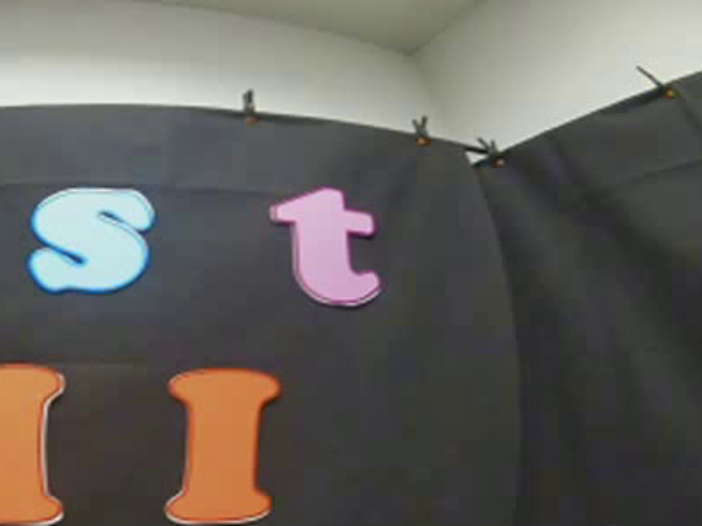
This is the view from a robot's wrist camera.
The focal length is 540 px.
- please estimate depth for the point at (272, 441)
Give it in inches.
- Somewhere near 28.4 inches.
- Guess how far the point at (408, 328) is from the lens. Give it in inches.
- Its depth is about 34.2 inches.
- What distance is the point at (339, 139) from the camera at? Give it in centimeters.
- That's 91.0 centimeters.
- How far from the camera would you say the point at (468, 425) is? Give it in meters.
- Approximately 0.883 meters.
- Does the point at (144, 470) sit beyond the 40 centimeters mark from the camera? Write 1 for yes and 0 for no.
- 1
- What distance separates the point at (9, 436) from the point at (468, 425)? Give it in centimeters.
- About 72.5 centimeters apart.
